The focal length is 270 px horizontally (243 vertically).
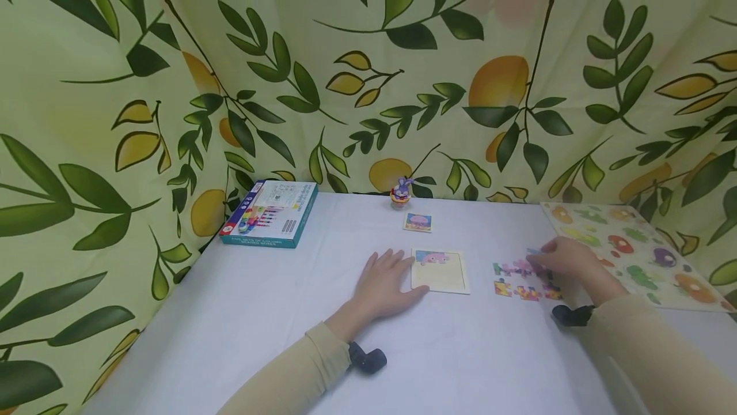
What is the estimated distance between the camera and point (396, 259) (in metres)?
0.538

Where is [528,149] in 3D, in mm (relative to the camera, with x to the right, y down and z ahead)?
(353, -142, 584)

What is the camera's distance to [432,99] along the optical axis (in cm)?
52.4

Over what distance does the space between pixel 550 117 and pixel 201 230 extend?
75.8cm

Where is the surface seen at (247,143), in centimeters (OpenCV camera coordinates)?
(-30.0, -17.8, 66.8)

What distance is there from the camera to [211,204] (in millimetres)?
580

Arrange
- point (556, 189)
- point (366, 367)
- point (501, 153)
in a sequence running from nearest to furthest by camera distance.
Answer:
point (366, 367) → point (501, 153) → point (556, 189)

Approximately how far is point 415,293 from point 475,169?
353 mm

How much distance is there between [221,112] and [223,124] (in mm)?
39

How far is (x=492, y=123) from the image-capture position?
1.733ft

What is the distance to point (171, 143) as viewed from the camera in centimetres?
42.6

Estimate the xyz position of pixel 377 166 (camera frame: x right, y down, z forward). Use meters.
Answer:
(0.027, -0.116, 0.663)

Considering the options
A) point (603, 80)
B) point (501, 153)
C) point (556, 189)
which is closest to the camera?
point (603, 80)

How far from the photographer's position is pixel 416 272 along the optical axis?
53.7cm

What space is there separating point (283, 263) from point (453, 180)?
1.499 feet

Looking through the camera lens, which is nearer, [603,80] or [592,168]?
[603,80]

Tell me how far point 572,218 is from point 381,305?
0.527 m

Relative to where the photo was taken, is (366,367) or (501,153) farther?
(501,153)

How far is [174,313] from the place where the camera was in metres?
0.473

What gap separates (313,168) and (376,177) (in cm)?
17.1

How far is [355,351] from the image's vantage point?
390mm

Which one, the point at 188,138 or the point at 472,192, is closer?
the point at 188,138

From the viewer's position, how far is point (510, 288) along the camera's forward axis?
507 mm
